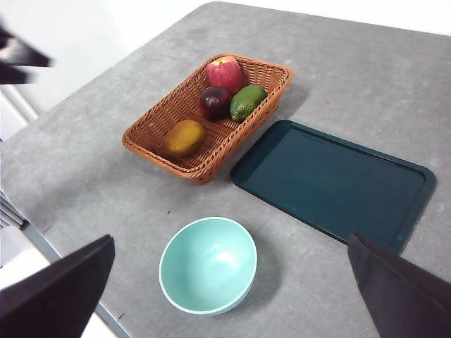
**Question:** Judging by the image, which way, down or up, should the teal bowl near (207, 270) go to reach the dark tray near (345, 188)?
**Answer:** up

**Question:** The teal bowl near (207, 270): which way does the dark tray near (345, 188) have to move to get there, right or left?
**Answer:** left

